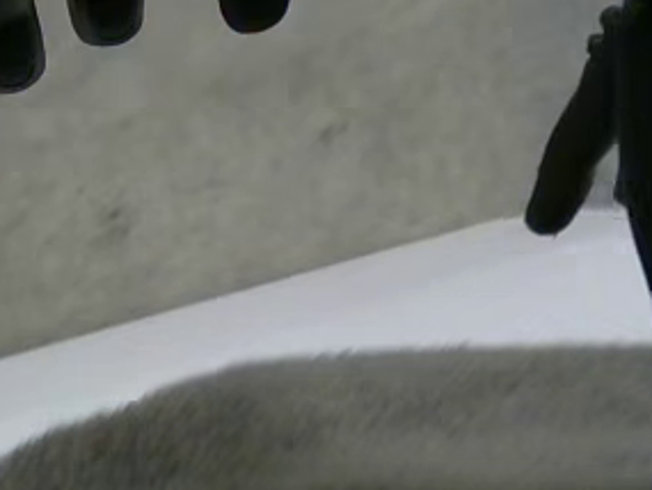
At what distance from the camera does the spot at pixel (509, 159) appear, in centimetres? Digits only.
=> 88.4
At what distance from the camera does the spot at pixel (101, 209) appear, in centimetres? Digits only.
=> 64.1
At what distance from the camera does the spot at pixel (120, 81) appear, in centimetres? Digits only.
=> 64.8
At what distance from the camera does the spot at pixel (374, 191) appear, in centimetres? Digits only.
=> 78.8
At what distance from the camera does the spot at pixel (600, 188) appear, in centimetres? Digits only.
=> 96.4
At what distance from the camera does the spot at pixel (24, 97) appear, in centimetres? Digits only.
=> 60.7
